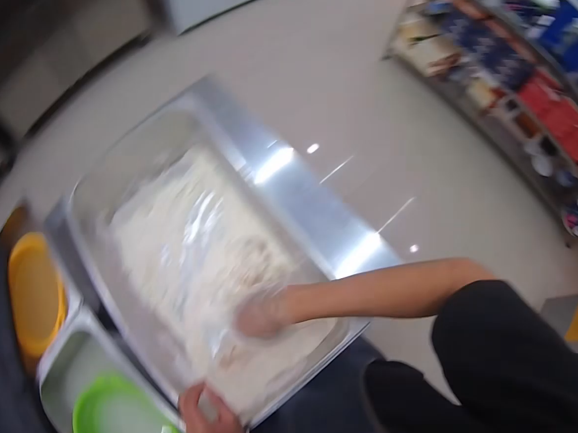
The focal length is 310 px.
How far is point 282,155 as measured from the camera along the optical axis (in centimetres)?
67.2

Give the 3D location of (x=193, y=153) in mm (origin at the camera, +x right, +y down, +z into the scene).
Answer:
(-213, -135, 633)

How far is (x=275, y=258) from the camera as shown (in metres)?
0.570

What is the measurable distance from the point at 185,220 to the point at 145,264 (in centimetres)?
12.5

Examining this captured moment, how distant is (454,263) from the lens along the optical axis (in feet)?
1.011

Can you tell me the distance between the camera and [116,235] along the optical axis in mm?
577

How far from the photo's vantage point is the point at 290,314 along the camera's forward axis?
356mm

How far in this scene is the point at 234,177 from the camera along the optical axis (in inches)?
24.30

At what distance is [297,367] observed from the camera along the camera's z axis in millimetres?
446

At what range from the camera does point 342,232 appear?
622 millimetres

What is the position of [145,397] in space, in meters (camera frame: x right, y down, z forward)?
(-0.237, 0.265, 0.370)

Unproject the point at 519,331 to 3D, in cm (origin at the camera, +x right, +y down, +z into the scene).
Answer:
(18.5, 9.8, 18.6)

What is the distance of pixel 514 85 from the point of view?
46.48 inches

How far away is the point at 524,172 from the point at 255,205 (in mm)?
1826
